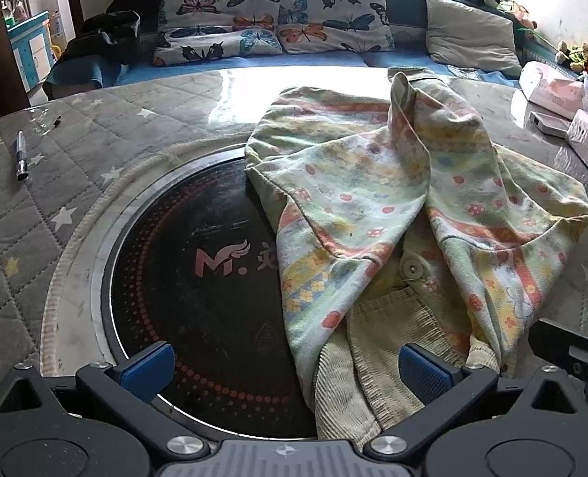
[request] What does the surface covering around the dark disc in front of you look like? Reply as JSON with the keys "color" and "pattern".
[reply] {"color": "grey", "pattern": "quilted look with stars"}
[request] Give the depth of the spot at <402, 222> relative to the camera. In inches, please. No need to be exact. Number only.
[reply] 8
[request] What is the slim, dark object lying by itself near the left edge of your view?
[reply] It looks like a pen.
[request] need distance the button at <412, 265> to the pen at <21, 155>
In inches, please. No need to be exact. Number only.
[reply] 16
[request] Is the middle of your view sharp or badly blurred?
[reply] Fairly sharp
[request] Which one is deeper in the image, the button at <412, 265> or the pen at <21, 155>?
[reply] pen
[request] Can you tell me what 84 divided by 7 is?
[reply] 84 divided by 7 is 12.
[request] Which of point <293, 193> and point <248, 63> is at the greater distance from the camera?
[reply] point <248, 63>
